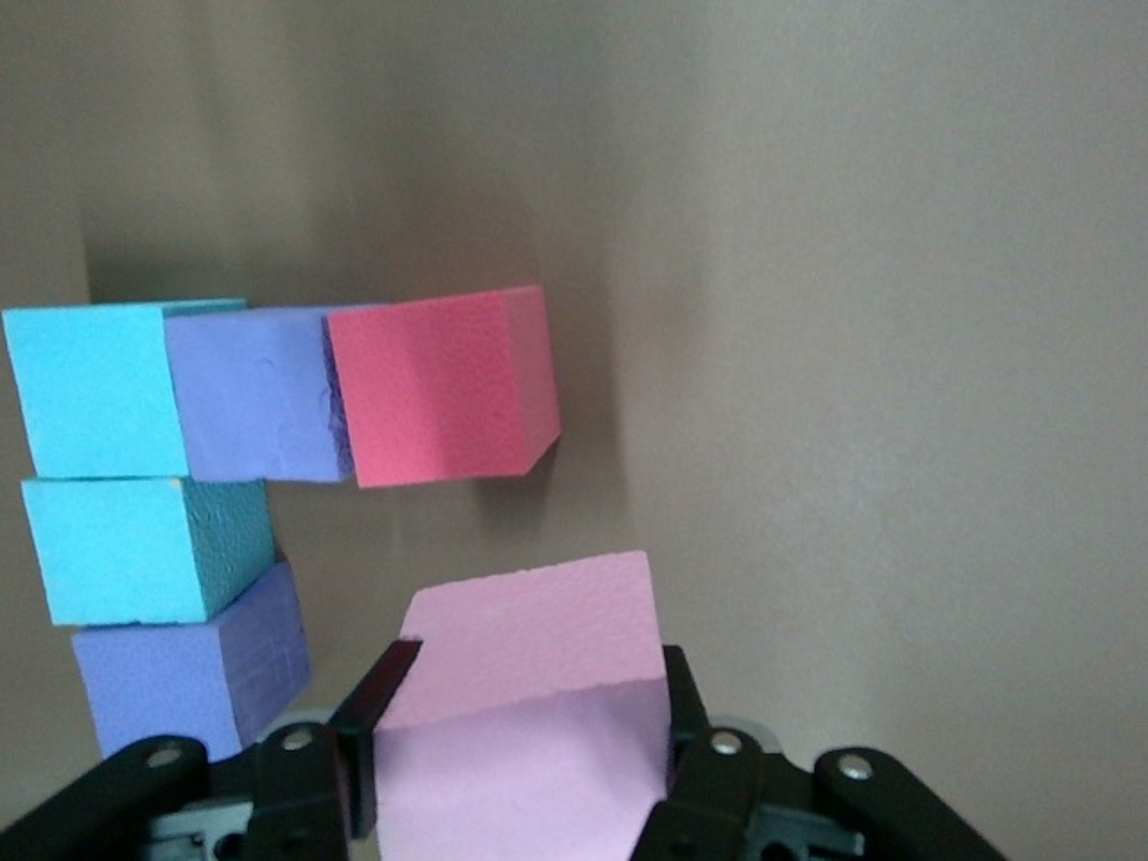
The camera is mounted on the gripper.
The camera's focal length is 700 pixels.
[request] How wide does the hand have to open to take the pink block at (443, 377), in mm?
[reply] 75 mm
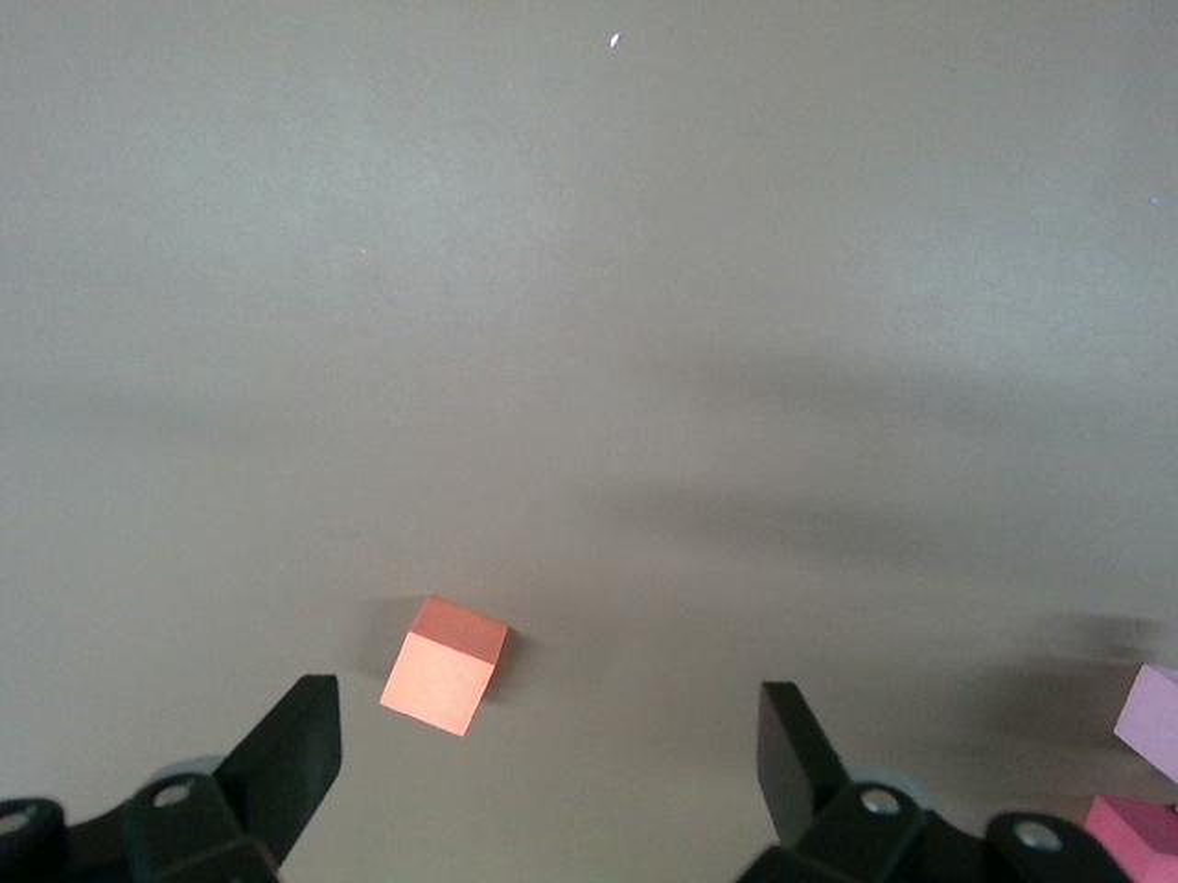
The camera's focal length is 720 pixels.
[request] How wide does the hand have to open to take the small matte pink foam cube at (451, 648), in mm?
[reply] 62 mm
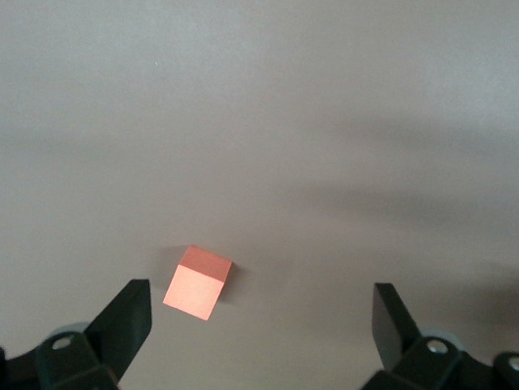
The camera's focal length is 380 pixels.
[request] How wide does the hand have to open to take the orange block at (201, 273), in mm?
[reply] 63 mm
